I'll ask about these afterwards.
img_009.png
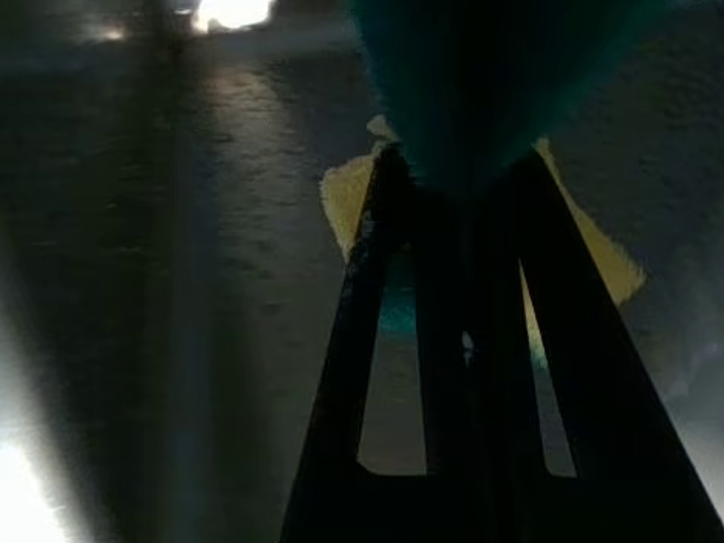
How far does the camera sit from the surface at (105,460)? 8.3 in.
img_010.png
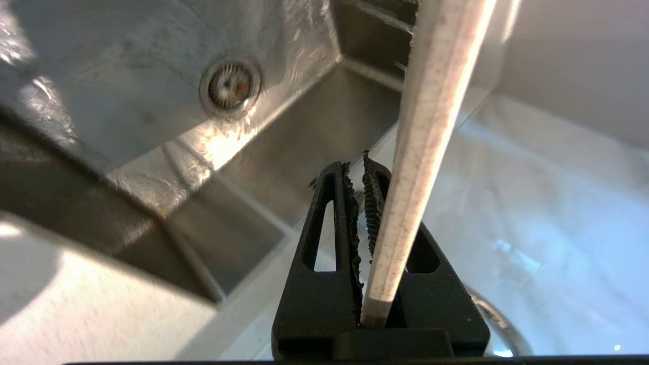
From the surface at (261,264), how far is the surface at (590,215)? 23.4 in.
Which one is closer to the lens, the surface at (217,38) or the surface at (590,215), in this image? The surface at (217,38).
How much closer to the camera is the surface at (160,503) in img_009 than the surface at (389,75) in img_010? 17.0 in.
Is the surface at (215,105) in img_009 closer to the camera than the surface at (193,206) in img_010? Yes.
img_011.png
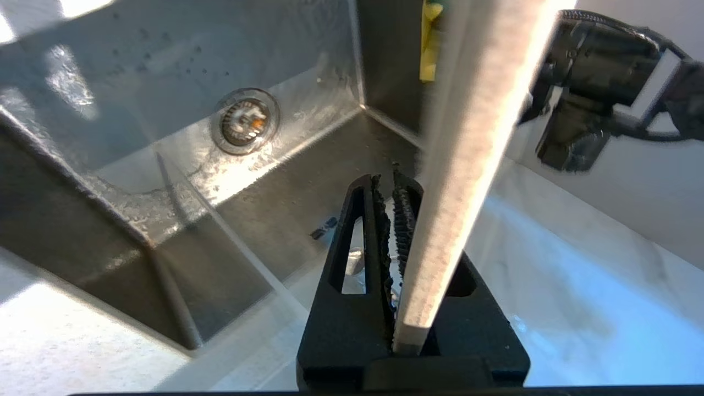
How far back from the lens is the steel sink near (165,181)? 21.3 in.
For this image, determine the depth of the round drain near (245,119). 22.6 in.
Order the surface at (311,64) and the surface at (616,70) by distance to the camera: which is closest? The surface at (616,70).
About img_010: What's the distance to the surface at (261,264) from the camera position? 20.2 in.
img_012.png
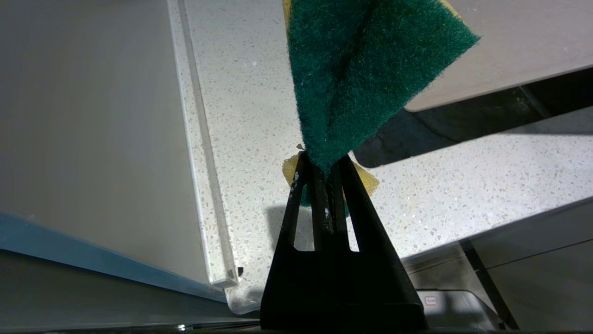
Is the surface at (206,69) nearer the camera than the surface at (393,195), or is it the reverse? The surface at (393,195).
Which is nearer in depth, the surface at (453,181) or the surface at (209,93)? The surface at (453,181).
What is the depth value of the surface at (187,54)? 15.8 in.
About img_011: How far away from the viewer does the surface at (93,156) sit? 18.1 in.
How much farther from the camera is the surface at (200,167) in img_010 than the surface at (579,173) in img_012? 9.9 in.
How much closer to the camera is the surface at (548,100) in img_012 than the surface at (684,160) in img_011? 5.7 in.
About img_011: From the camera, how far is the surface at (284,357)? 22.3 in.
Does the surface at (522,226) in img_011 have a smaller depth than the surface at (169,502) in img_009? No.
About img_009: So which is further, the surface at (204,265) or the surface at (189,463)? The surface at (204,265).
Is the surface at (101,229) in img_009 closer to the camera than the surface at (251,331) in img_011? Yes.
